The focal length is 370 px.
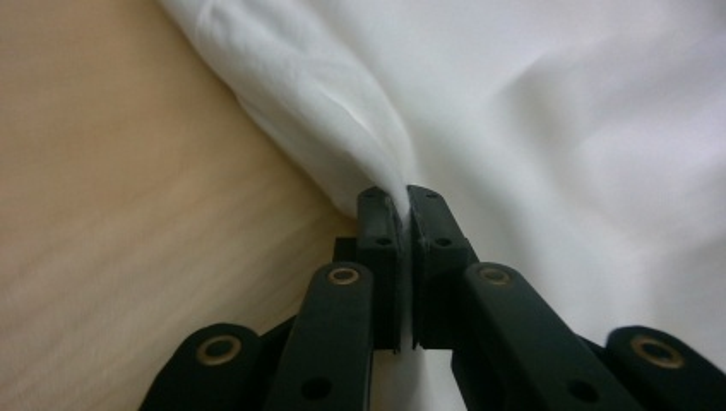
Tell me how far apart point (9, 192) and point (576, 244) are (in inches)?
7.82

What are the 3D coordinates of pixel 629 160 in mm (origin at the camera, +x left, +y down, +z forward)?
(-126, -22, 175)

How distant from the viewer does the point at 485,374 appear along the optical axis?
6.4cm

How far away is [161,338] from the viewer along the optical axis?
0.362ft

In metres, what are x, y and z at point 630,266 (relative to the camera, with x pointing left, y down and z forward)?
(-0.106, 0.024, 0.146)

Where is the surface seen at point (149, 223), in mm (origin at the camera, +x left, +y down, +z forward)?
(72, 6, 124)

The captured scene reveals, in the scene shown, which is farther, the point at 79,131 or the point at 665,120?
the point at 665,120

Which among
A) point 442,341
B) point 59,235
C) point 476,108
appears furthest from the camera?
point 476,108

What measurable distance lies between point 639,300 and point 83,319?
0.188 metres

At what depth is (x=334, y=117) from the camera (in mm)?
123

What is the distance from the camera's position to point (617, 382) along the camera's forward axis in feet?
0.157

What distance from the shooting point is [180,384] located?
5.1 centimetres

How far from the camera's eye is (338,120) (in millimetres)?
123

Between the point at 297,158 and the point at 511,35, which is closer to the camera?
the point at 297,158

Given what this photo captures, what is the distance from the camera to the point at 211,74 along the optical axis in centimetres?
15.7

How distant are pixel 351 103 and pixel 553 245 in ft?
0.309

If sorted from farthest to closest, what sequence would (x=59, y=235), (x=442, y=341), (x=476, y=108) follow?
(x=476, y=108) > (x=59, y=235) > (x=442, y=341)

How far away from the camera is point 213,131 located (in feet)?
0.481

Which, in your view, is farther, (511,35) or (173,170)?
(511,35)

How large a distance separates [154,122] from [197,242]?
2.07 inches

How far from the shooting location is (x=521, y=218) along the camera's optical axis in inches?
5.67

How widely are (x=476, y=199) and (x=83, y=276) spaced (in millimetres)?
136
